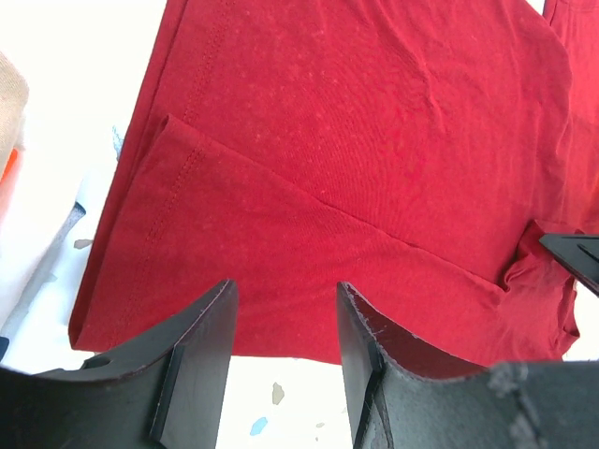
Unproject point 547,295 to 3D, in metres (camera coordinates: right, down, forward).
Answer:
(0.331, 0.092, 0.493)

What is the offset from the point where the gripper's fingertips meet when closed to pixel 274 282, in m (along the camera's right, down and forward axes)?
(-0.013, 0.013, 0.100)

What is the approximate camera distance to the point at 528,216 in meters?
0.422

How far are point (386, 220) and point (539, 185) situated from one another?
250 mm

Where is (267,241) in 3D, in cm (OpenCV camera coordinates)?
(-2.5, 0.9, 23.9)

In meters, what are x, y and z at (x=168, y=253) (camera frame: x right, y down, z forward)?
(-0.077, 0.015, 0.204)

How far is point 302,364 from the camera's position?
0.908ft

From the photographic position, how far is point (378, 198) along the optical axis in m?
0.284

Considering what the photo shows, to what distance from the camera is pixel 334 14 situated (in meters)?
0.240

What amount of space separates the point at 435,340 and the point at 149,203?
0.302 m

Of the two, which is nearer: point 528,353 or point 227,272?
point 227,272

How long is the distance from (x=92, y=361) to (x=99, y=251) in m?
0.131

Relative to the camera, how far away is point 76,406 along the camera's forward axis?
0.046m

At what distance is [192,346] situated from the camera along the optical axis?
85mm

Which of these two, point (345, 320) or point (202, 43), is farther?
point (202, 43)

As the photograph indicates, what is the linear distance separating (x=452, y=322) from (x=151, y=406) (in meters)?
0.365

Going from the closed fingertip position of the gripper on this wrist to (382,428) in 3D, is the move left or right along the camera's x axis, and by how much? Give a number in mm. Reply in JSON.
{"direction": "right", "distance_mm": 22}

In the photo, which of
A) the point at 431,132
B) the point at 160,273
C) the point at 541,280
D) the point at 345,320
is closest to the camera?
the point at 345,320

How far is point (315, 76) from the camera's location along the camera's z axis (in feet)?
0.781

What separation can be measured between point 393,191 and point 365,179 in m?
0.032

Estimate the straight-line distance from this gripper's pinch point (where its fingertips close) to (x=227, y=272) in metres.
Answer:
0.089

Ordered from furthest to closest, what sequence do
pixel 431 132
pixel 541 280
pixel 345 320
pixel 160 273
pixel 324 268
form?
pixel 541 280 > pixel 431 132 > pixel 324 268 > pixel 160 273 > pixel 345 320

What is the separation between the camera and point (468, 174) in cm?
34.8

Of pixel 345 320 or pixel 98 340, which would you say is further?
pixel 98 340

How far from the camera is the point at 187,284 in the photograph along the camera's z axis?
0.214 meters

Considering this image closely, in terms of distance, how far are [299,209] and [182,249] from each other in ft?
0.264

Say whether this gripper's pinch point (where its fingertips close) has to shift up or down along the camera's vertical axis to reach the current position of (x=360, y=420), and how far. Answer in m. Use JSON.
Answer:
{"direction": "down", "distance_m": 0.022}
